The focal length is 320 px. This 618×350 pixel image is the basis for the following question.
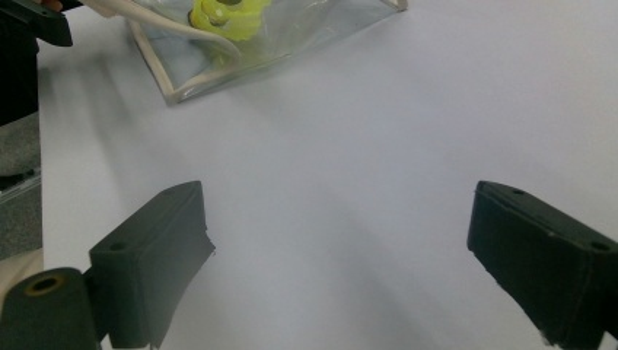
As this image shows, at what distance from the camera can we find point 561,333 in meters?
0.067

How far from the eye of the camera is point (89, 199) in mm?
221

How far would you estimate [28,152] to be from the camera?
1277 millimetres

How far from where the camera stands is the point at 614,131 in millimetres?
200

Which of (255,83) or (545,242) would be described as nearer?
(545,242)

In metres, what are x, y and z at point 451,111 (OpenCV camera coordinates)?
(0.103, -0.045, 0.228)

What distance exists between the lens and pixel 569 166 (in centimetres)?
19.0

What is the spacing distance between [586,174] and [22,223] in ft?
4.858

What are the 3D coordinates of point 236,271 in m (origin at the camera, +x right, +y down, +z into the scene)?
(-0.040, 0.054, 0.176)

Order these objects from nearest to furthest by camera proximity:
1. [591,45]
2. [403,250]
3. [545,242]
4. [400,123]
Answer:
[545,242], [403,250], [400,123], [591,45]

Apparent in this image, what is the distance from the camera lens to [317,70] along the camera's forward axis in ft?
0.900

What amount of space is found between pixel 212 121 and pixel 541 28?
290 millimetres

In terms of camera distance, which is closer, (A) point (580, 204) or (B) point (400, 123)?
(A) point (580, 204)

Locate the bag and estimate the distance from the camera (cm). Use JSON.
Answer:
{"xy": [255, 44], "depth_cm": 30.6}

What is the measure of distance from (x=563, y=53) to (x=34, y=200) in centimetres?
150.9

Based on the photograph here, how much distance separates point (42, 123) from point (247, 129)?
0.631ft

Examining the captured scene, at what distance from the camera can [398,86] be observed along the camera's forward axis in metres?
0.250

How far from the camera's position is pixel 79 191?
0.226m

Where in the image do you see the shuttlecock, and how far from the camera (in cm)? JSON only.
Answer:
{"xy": [225, 15], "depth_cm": 27.7}
